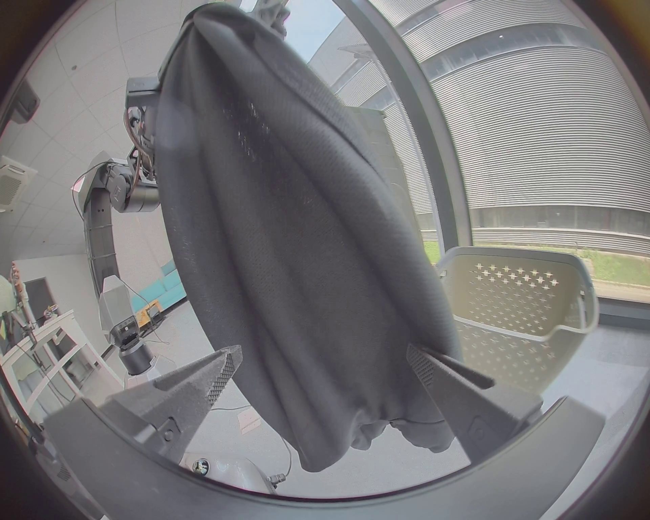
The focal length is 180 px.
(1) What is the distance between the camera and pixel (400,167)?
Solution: The camera is 53.0 centimeters from pixel (400,167).
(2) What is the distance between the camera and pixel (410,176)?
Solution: The camera is 56.7 centimeters from pixel (410,176).
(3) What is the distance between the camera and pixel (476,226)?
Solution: The camera is 53.9 centimeters from pixel (476,226).
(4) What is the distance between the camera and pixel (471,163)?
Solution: The camera is 44.7 centimeters from pixel (471,163).
